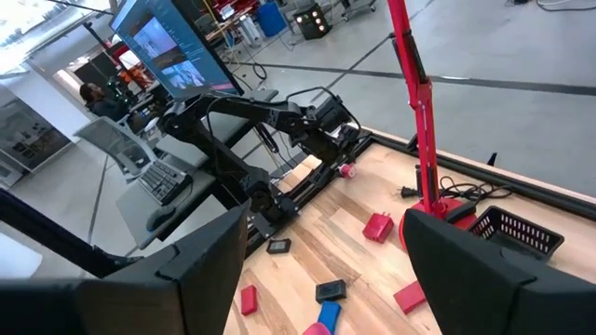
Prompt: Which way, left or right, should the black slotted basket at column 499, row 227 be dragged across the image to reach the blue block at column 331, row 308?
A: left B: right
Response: A

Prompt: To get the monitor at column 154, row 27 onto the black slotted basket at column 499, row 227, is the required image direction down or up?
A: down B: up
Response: A

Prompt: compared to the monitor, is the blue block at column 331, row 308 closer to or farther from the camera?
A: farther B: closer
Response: B

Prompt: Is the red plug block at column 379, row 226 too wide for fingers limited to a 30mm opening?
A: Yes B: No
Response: A

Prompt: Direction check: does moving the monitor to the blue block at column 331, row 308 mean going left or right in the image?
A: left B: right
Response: B

